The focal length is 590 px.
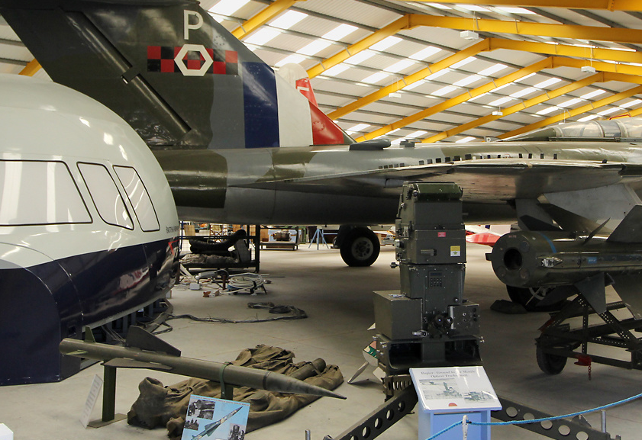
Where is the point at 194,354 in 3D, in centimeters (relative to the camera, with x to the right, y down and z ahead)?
(-142, 152, 674)

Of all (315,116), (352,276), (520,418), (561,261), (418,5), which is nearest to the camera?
(520,418)

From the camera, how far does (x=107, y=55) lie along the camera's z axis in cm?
918

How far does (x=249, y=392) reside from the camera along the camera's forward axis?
5.08 metres

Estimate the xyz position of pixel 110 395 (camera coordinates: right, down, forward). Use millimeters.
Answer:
(-1615, 1350, 4662)

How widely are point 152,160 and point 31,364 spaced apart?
3.02 metres

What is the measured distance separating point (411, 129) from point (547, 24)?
892 inches

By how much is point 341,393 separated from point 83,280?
268 centimetres

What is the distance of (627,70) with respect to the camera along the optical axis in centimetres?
2731

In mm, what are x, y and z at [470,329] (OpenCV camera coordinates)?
(1123, 824, 4376)

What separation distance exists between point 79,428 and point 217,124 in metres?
6.03

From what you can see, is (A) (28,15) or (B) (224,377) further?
(A) (28,15)

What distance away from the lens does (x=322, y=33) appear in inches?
948

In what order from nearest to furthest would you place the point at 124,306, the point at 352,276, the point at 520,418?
the point at 520,418
the point at 124,306
the point at 352,276

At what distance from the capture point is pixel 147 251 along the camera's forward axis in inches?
271

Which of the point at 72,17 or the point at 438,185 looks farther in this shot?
the point at 72,17

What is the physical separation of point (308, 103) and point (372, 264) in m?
8.51

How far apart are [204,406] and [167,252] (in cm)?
371

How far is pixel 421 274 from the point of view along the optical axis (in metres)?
4.35

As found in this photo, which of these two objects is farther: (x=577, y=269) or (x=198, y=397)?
(x=577, y=269)

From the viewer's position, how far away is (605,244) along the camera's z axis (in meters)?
5.58

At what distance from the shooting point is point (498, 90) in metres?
34.5

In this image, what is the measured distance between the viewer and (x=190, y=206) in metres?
9.19
